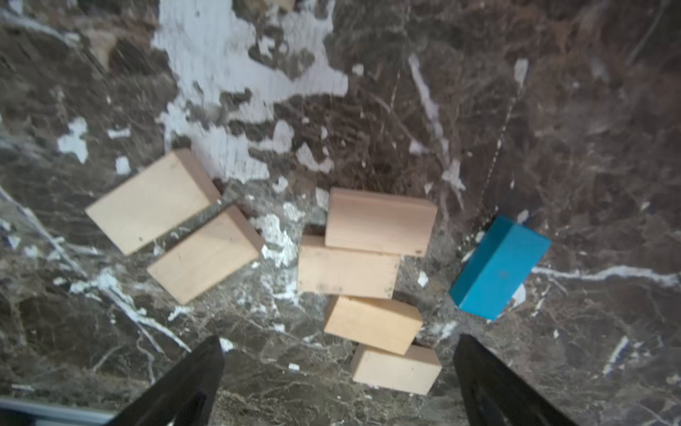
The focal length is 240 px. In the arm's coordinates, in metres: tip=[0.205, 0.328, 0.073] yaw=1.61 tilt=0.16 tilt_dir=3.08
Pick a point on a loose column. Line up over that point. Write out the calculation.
Loose column: pixel (348, 271)
Where the gripper would land: (338, 277)
Error right in the picture ≈ 0.006 m
Error up in the picture ≈ 0.003 m
Picture right, in the arm's axes = (cos(yaw), sin(yaw)) = (cos(1.61), sin(1.61)) = (-0.039, 0.999)
Picture up, in the arm's axes = (-sin(yaw), cos(yaw)) = (-0.999, -0.039)
Move = error right × picture right + error up × picture up = 0.006 × (-0.039, 0.999) + 0.003 × (-0.999, -0.039) = (-0.003, 0.006) m
Goal = tip + move = (0.205, 0.328) + (-0.003, 0.006) = (0.202, 0.334) m
Length of the move = √((-0.003)² + 0.006²) = 0.007 m
Lined up to begin with (within 0.02 m)? 0.007 < 0.02, so yes
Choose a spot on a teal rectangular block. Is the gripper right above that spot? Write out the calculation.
Teal rectangular block: pixel (499, 267)
Where the gripper would land: (338, 277)
Error right in the picture ≈ 0.098 m
Error up in the picture ≈ 0.004 m
Picture right, in the arm's axes = (cos(yaw), sin(yaw)) = (cos(1.61), sin(1.61)) = (-0.039, 0.999)
Picture up, in the arm's axes = (-sin(yaw), cos(yaw)) = (-0.999, -0.039)
Move = error right × picture right + error up × picture up = 0.098 × (-0.039, 0.999) + 0.004 × (-0.999, -0.039) = (-0.008, 0.098) m
Goal = tip + move = (0.205, 0.328) + (-0.008, 0.098) = (0.197, 0.426) m
Length of the move = √((-0.008)² + 0.098²) = 0.098 m
Lined up (within 0.02 m)? 0.098 ≥ 0.02, so no
